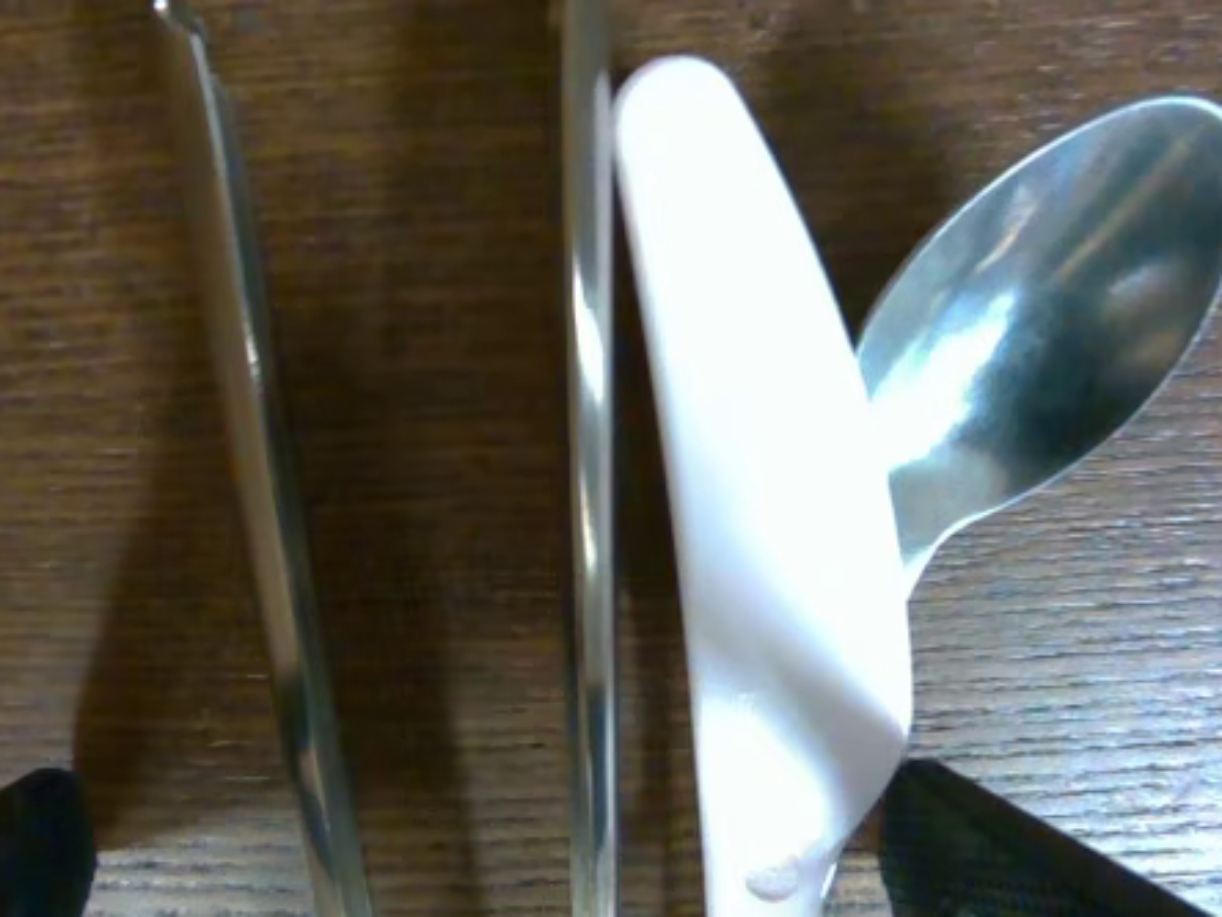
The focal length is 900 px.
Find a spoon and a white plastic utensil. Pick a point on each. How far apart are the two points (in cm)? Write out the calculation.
Spoon: pixel (1044, 307), depth ~ 7.9 cm
White plastic utensil: pixel (794, 604), depth ~ 8.5 cm
Gap in the image plane ~ 3.4 cm
Depth gap = 8.5 - 7.9 = 0.6 cm
Total distance = sqrt(gap in the image plane**2 + depth gap**2) = sqrt(3.4**2 + 0.6**2) = 3.5 cm
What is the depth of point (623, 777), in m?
0.099
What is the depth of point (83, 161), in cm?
9.0
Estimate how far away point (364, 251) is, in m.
0.091
